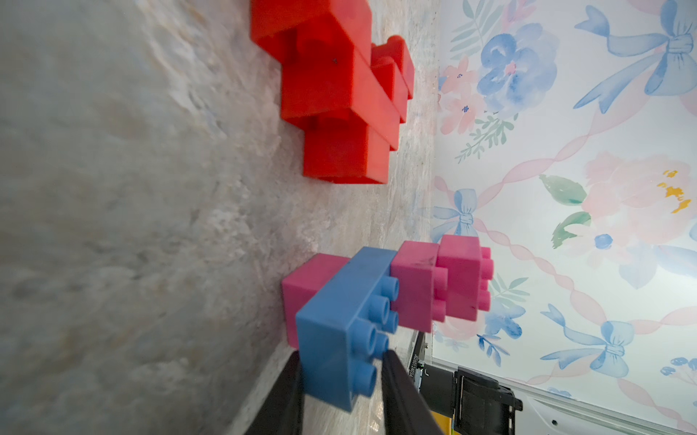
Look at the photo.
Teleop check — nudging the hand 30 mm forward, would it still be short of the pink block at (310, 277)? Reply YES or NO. NO
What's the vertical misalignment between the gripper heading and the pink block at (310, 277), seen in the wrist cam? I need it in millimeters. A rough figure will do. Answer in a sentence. In the wrist camera image, the vertical offset of the pink block at (310, 277) from the gripper's pointing line is 23 mm up.
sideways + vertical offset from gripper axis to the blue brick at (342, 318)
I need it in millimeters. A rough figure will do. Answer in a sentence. To aim the arm at the blue brick at (342, 318), jog it 0 mm to the left and 29 mm up.
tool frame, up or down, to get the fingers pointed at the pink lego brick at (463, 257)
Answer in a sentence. In the tool frame, pointing straight at the pink lego brick at (463, 257) requires the gripper to move up.
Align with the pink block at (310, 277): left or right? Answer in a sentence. Measured against the claw, the pink block at (310, 277) lies left.
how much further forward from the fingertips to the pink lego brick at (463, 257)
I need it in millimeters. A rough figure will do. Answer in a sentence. The fingertips would draw level with the pink lego brick at (463, 257) after a forward move of 31 mm.
